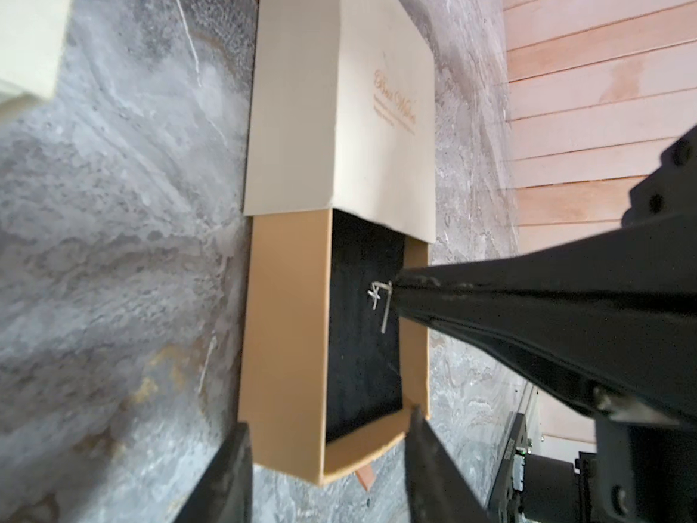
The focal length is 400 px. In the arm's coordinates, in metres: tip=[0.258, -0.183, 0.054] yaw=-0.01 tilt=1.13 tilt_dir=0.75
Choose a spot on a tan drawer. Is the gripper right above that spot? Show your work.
Tan drawer: at (284, 336)
Going straight down, the gripper lands at: (213, 408)
Offset right in the image: about 0.007 m
Offset up in the image: about 0.019 m
Image right, in the arm's axes = (cos(yaw), sin(yaw)) = (cos(-0.01), sin(-0.01)) = (1.000, -0.010)
Image up, in the arm's axes = (-sin(yaw), cos(yaw)) = (0.010, 1.000)
Move = offset right * image right + offset up * image up = 0.007 * (1.000, -0.010) + 0.019 * (0.010, 1.000) = (0.007, 0.019) m
Target = tip + move = (0.258, -0.183) + (0.007, 0.019) = (0.265, -0.164) m
Distance to move = sqrt(0.007^2 + 0.019^2) = 0.02025 m
Lined up (within 0.02 m)? 0.02025 >= 0.02, so no
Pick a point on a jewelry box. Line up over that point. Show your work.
Jewelry box: at (344, 89)
Going straight down, the gripper lands at: (213, 408)
Offset right in the image: about 0.007 m
Offset up in the image: about 0.085 m
Image right, in the arm's axes = (cos(yaw), sin(yaw)) = (cos(-0.01), sin(-0.01)) = (1.000, -0.010)
Image up, in the arm's axes = (-sin(yaw), cos(yaw)) = (0.010, 1.000)
Move = offset right * image right + offset up * image up = 0.007 * (1.000, -0.010) + 0.085 * (0.010, 1.000) = (0.008, 0.085) m
Target = tip + move = (0.258, -0.183) + (0.008, 0.085) = (0.266, -0.098) m
Distance to move = sqrt(0.008^2 + 0.085^2) = 0.085 m
Lined up already (within 0.02 m)? 0.085 >= 0.02, so no
